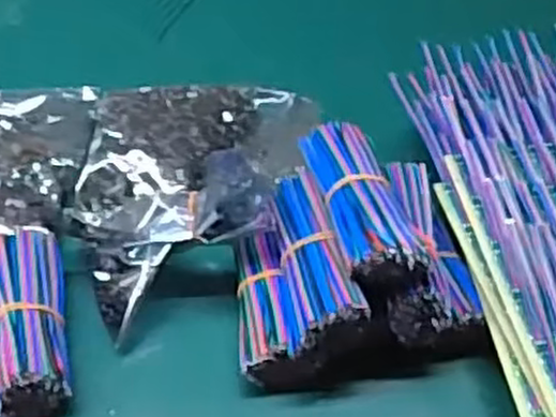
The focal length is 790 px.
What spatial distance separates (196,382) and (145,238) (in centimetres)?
8.6

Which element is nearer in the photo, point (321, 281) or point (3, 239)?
point (321, 281)

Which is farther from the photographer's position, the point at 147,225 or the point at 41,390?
the point at 147,225

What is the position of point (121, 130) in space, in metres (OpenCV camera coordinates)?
(-0.101, -0.051, 0.522)

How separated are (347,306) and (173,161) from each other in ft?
0.564

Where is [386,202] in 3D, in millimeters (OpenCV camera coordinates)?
(58, -3, 419)

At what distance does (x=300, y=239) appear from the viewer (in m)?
0.432

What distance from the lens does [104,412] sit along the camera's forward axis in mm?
427

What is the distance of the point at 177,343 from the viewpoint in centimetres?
46.3

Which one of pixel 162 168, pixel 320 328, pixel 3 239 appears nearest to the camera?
pixel 320 328

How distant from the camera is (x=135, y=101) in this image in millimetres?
550

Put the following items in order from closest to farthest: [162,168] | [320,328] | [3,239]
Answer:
1. [320,328]
2. [3,239]
3. [162,168]

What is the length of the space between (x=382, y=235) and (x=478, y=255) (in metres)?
0.075

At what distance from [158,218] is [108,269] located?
0.042 metres

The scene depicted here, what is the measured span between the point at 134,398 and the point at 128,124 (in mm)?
182

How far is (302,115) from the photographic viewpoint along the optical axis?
57.5 cm

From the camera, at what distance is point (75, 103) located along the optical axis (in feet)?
1.939

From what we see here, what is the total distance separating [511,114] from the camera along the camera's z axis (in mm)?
493

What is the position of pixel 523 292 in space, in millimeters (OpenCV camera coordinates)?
(131, 45, 417)

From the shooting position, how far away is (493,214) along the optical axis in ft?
1.446

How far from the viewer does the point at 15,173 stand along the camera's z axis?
1.729 feet

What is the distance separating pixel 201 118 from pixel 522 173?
216mm
